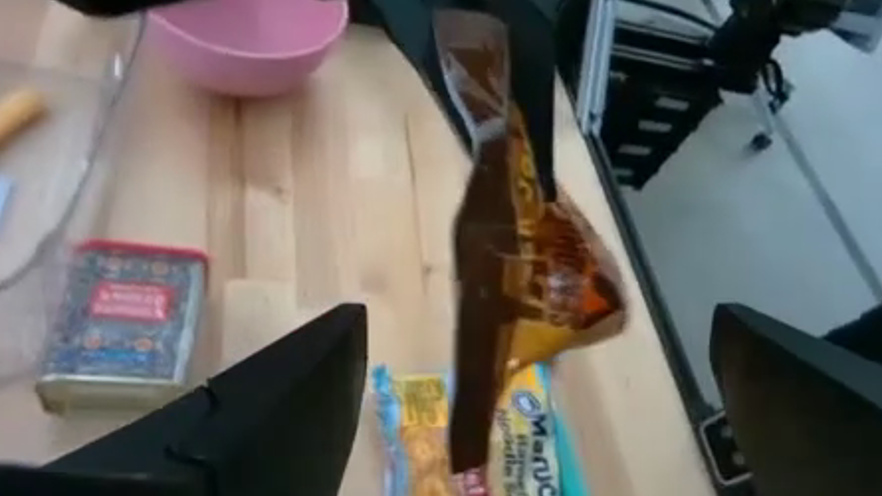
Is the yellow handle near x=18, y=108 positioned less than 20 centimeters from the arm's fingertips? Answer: No
